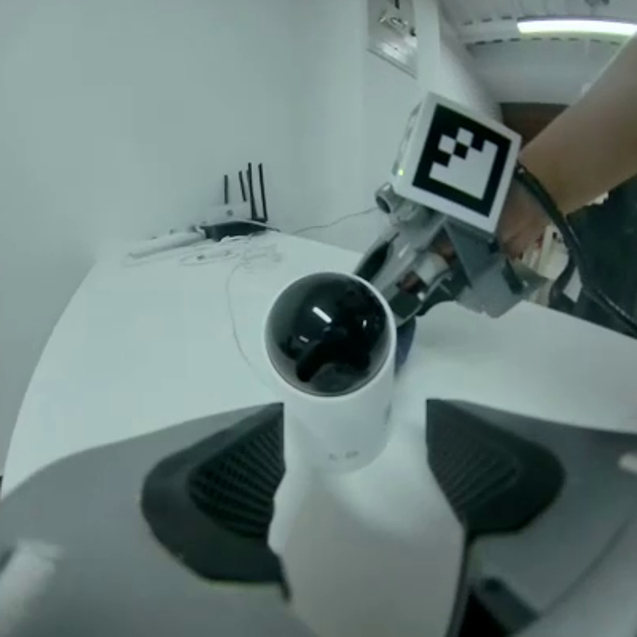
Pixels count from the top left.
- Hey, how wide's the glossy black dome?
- roughly 57 mm
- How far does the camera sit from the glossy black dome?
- roughly 102 mm
